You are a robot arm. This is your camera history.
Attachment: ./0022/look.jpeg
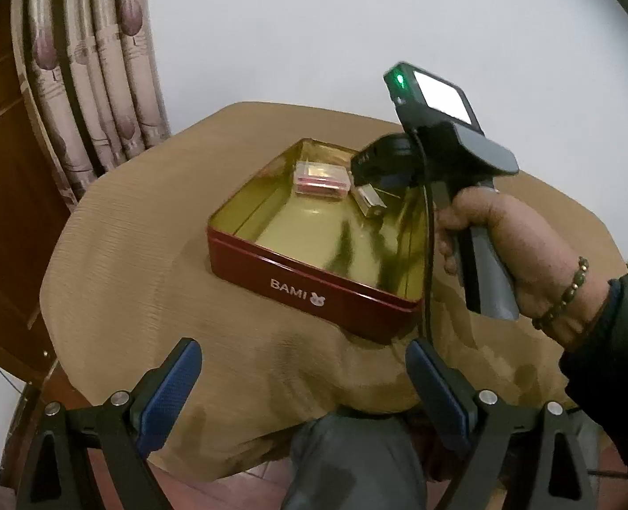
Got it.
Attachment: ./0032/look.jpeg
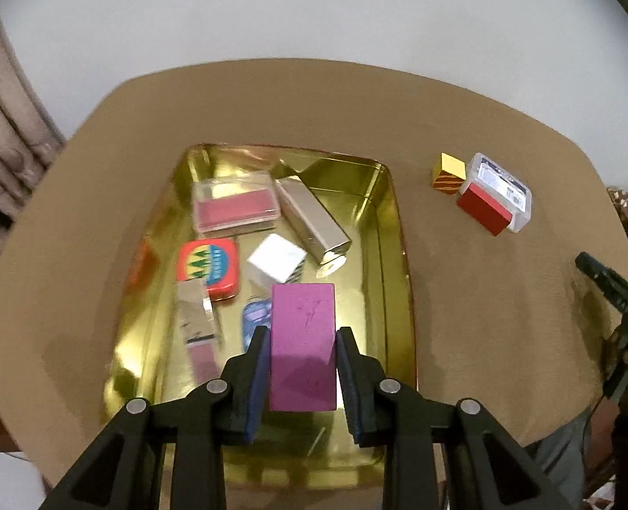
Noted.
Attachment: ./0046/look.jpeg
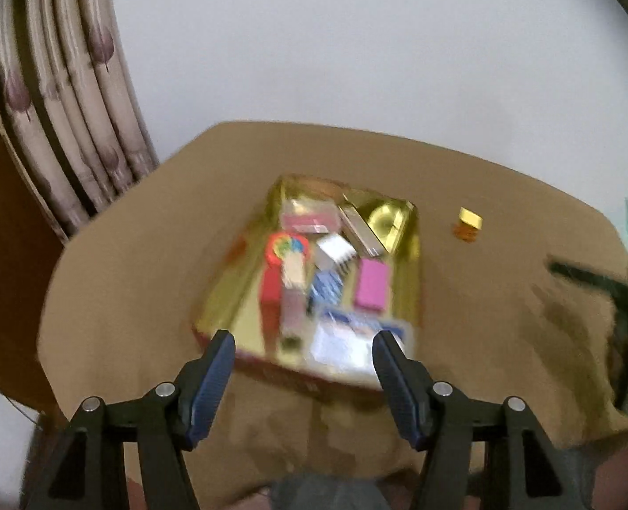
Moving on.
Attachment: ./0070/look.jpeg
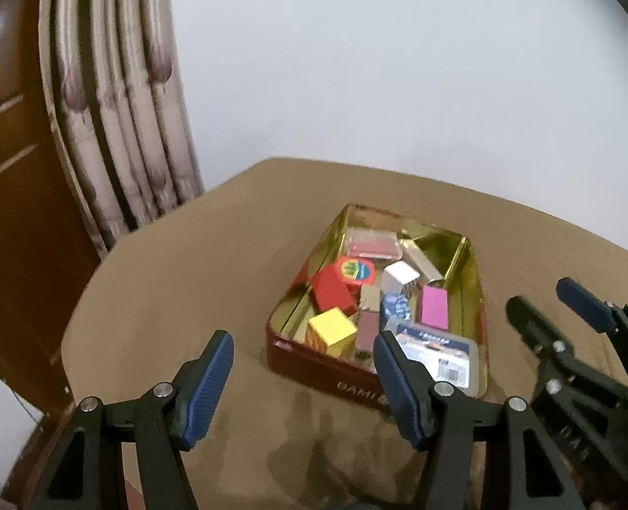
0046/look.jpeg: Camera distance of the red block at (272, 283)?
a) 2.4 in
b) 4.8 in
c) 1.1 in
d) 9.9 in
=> d
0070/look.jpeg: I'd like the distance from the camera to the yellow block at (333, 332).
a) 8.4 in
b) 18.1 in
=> a
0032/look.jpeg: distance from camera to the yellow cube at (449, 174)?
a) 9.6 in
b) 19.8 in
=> a
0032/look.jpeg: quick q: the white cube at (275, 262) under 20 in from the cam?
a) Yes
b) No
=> a
